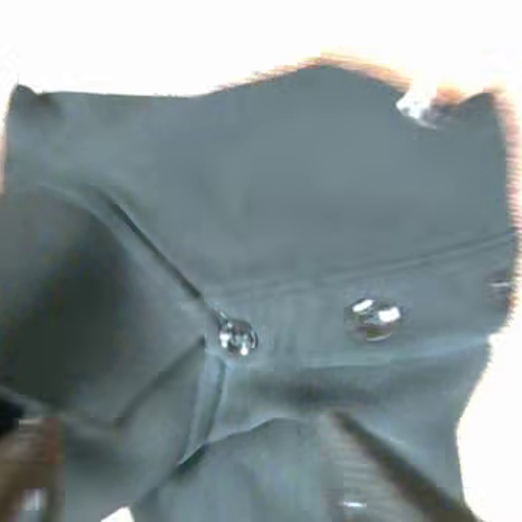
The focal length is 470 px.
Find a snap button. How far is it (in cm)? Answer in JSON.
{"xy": [373, 313], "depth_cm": 17.0}
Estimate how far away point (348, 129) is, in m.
0.16
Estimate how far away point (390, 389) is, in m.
0.18
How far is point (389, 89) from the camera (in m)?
0.16
